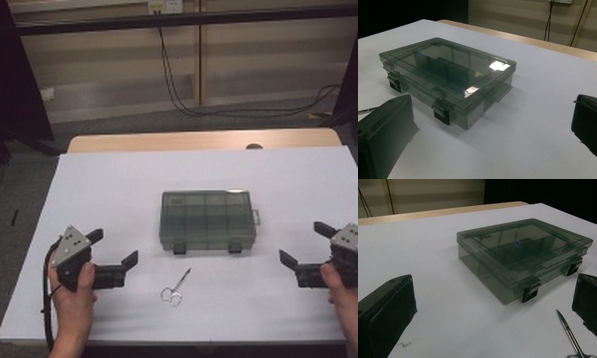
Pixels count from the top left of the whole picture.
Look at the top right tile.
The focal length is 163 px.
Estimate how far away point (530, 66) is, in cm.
34.2
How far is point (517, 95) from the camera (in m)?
0.273
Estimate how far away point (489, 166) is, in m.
0.180
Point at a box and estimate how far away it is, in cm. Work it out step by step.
Pixel: (450, 78)
Endpoints: (380, 61), (501, 99)
Size in pixels = √((501 − 380)² + (99 − 61)²) = 127 px
Physical size ≈ 21.1 cm
Distance = focal length × physical size ÷ size in pixels = 163 × 21.1 ÷ 127 = 27.1 cm
